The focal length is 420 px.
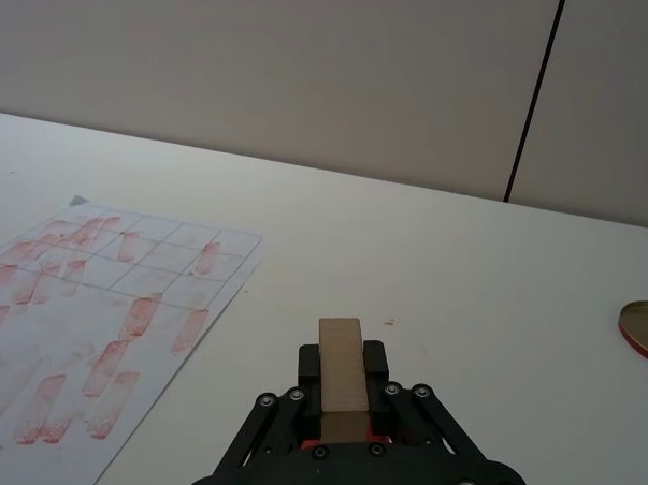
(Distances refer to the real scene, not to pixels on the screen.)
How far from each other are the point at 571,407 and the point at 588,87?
0.308 m

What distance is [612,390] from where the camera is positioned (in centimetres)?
24.3

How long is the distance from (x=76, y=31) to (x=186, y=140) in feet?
0.574

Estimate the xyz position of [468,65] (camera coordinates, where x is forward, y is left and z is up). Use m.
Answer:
(0.411, -0.142, 0.174)

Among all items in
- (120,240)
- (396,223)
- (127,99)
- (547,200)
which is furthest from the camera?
(127,99)

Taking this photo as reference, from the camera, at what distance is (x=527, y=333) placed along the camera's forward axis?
0.278 m

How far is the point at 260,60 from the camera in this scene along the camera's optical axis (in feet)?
1.524

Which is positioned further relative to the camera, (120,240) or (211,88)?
(211,88)

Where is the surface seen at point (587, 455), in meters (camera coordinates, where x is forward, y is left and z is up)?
(0.209, -0.134, -0.109)

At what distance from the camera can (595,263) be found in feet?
1.126

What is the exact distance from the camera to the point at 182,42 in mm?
480

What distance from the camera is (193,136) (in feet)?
1.743

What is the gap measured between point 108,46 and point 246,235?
0.333 m

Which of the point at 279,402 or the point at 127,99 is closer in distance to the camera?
the point at 279,402

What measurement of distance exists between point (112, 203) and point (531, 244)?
0.382 m

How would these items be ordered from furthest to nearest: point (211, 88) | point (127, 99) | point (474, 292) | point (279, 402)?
point (127, 99) > point (211, 88) > point (474, 292) > point (279, 402)

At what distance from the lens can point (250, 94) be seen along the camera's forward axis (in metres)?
0.486

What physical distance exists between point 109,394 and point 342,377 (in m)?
0.145

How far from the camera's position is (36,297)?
0.287 m

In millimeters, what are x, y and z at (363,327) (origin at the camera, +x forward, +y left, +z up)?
(276, -26, -56)

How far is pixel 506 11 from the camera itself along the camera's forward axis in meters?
0.382

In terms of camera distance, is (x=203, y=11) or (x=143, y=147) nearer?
(x=203, y=11)

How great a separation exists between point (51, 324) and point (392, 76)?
371mm
